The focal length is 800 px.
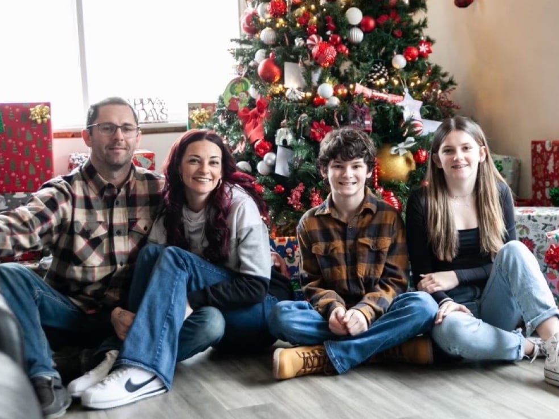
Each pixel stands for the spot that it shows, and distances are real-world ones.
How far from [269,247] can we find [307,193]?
107 cm

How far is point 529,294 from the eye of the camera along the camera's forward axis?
2.36m

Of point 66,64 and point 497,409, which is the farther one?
point 66,64

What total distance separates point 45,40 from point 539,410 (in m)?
3.99

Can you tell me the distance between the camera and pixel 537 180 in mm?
3570

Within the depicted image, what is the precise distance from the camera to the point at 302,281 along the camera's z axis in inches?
106

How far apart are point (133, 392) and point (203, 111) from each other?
2659 millimetres

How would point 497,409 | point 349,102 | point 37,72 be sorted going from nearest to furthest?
point 497,409 < point 349,102 < point 37,72

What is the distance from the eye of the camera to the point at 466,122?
2600mm

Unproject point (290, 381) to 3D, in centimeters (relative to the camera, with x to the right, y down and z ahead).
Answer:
(3, 53, 246)

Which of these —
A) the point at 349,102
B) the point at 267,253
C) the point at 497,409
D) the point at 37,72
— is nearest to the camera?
the point at 497,409

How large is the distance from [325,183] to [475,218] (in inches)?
36.5

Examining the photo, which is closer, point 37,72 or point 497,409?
point 497,409

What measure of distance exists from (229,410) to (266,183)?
1.64 m

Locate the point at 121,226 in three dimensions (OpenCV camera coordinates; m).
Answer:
(-0.51, 0.06, 2.58)

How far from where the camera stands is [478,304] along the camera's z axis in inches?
101

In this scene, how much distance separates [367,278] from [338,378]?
1.10ft

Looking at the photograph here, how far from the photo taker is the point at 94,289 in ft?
8.43

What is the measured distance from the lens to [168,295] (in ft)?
7.89

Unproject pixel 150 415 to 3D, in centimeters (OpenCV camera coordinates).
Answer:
(-36, 57, 222)

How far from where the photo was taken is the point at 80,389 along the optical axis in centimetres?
235

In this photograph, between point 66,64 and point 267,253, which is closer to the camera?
point 267,253

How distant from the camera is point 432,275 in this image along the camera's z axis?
8.38 ft
